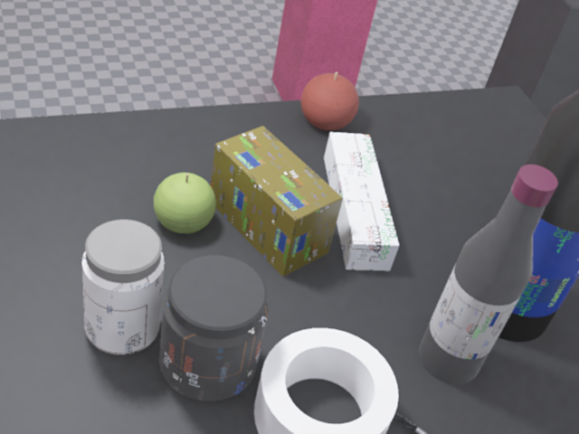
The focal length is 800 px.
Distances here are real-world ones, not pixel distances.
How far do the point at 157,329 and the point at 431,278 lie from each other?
29.3cm

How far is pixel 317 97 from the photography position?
94.1 cm

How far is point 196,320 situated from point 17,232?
0.876ft

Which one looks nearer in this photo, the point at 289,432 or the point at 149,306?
the point at 289,432

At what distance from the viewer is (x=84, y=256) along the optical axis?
0.66 m

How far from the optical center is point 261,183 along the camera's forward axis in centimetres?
77.3

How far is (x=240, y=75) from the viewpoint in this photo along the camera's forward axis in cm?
236.8

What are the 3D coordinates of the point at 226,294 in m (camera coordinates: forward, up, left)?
(0.640, -0.062, 0.050)

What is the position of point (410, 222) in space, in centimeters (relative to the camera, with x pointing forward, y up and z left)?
(88.6, -0.7, -13.5)

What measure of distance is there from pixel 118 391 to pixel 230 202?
23.5cm

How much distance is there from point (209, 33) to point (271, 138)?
5.813 feet

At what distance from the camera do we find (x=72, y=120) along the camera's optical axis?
0.92m

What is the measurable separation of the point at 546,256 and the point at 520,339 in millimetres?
118

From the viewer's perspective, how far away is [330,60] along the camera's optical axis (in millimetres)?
2155

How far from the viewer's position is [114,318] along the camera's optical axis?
0.66 m

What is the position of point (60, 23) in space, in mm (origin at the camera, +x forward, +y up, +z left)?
(2413, 583, 692)

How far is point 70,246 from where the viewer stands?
2.573 ft

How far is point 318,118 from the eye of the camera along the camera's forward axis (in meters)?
0.95

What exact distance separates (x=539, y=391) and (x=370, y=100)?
45.4 cm
